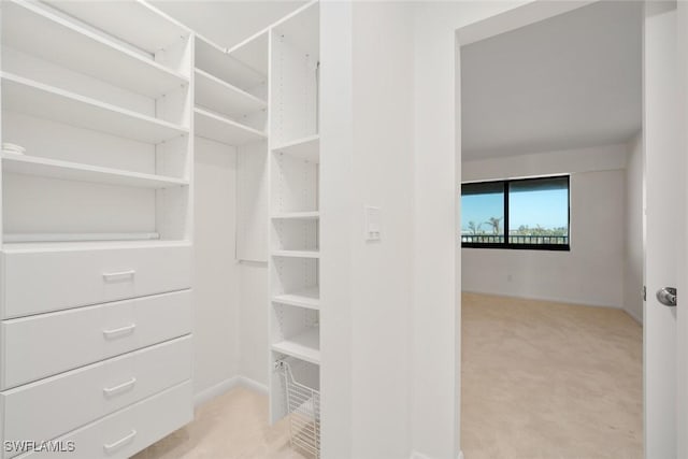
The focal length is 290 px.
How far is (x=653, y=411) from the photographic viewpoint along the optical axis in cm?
109

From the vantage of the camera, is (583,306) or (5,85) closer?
(5,85)

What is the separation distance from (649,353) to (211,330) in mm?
2333

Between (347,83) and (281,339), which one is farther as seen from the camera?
(281,339)

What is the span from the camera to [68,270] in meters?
1.14

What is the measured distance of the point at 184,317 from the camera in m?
1.55

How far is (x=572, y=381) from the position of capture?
236cm

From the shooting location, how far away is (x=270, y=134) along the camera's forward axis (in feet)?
4.93

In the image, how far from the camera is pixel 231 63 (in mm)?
1911

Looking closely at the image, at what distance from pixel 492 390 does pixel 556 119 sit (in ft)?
10.4

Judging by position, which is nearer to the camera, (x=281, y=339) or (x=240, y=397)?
(x=281, y=339)

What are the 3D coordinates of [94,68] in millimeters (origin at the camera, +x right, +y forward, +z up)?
(-1240, 1463, 800)

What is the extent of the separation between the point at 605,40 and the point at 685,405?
2252 mm

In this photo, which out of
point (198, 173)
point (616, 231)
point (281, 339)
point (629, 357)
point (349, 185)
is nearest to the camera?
point (349, 185)

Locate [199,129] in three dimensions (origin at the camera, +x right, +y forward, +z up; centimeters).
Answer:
(-92, 188, 64)

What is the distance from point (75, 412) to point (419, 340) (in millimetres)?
1484

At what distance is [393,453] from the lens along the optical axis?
1.32 meters

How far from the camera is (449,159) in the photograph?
1386 mm

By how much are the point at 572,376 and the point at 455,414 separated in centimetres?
174

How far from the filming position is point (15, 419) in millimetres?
1022

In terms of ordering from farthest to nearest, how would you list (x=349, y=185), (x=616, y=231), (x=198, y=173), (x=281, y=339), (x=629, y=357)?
(x=616, y=231)
(x=629, y=357)
(x=198, y=173)
(x=281, y=339)
(x=349, y=185)

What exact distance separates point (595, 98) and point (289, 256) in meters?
3.41

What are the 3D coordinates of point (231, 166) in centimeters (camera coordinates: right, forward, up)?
(-84, 221, 48)
